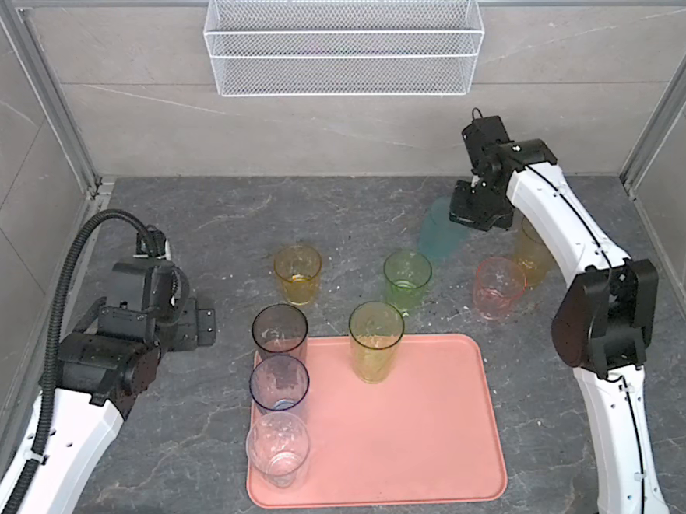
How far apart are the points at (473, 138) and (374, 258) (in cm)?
34.0
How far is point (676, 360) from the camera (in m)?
0.964
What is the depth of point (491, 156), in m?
0.780
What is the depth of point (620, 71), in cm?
107.6
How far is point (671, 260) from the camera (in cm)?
115.6
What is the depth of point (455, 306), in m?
1.031
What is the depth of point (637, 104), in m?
1.136
